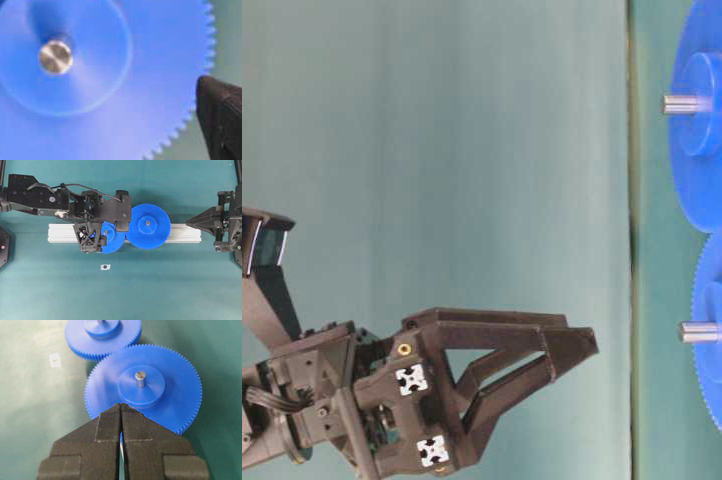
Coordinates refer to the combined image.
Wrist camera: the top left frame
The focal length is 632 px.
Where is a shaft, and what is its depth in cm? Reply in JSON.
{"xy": [55, 55], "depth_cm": 23.6}
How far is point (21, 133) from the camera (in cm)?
27.1
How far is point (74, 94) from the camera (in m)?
0.258
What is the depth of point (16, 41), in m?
0.252
